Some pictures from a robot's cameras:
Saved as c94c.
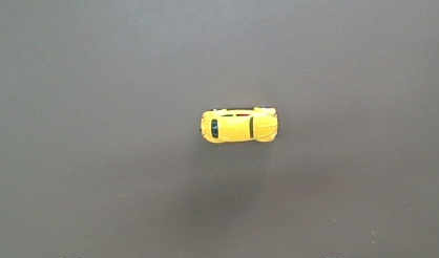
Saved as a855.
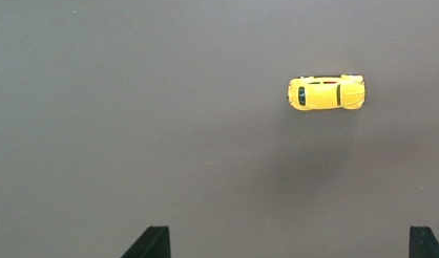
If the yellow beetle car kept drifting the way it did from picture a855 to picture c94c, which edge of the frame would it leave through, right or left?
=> left
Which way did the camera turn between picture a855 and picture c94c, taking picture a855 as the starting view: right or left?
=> right
